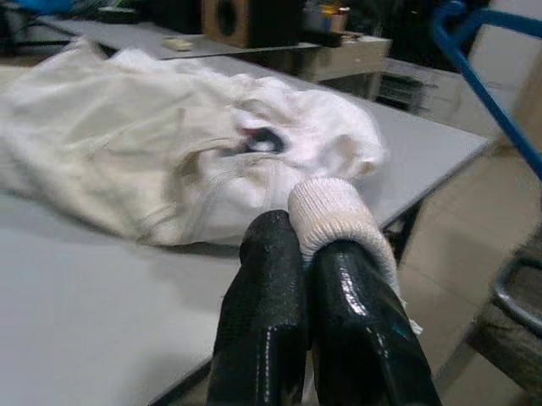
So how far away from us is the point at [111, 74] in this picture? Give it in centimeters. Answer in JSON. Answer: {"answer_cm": 37.9}
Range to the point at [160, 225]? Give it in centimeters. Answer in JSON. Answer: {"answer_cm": 25.4}
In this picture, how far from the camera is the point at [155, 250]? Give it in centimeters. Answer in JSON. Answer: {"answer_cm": 27.1}
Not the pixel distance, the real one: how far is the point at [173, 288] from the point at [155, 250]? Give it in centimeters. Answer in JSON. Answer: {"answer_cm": 4.2}
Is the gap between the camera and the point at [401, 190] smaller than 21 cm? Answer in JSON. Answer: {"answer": false}
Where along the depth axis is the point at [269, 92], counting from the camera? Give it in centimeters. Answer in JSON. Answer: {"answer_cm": 48.0}
